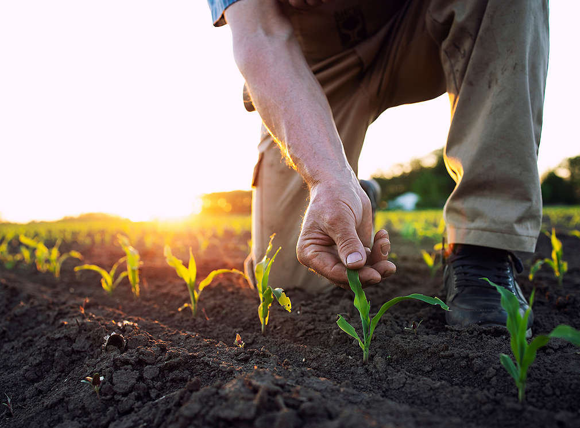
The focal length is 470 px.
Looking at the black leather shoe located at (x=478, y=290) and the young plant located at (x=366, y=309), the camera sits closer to the young plant.
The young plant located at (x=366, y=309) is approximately 123 millimetres in width.
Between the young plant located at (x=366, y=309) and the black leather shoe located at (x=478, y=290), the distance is 220 millimetres.
